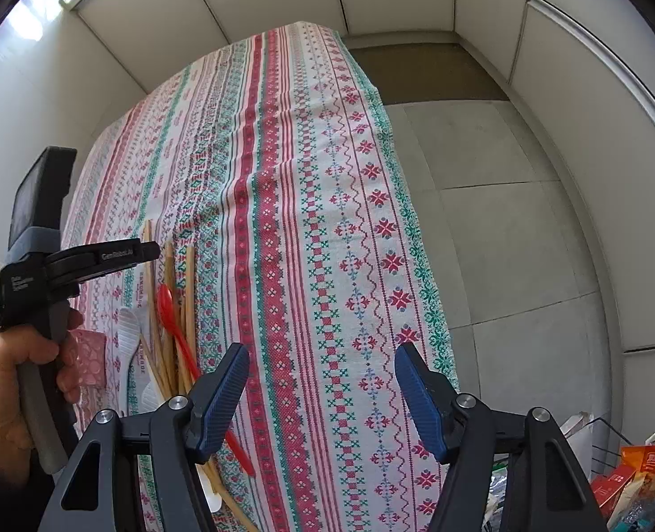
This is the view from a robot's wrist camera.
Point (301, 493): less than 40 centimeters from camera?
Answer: Yep
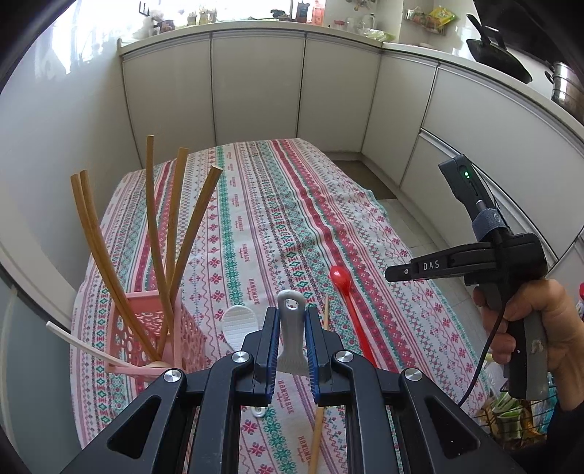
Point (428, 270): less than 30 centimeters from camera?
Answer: Yep
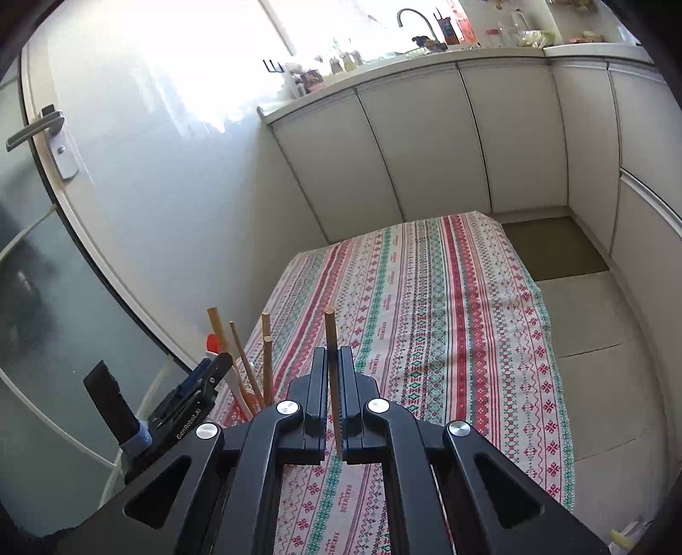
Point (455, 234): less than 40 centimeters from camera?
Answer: Nope
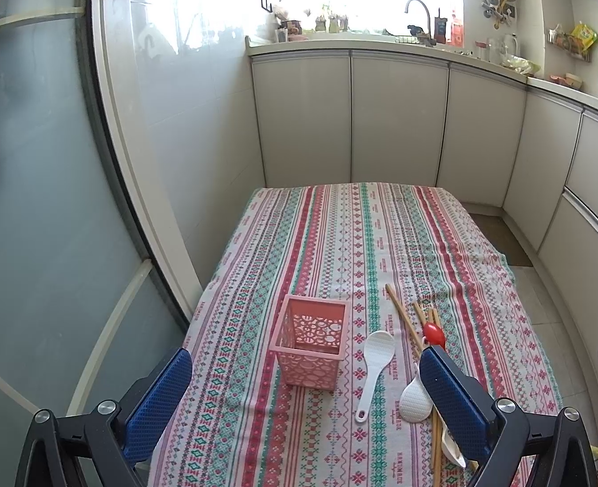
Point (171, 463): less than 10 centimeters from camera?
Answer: Nope
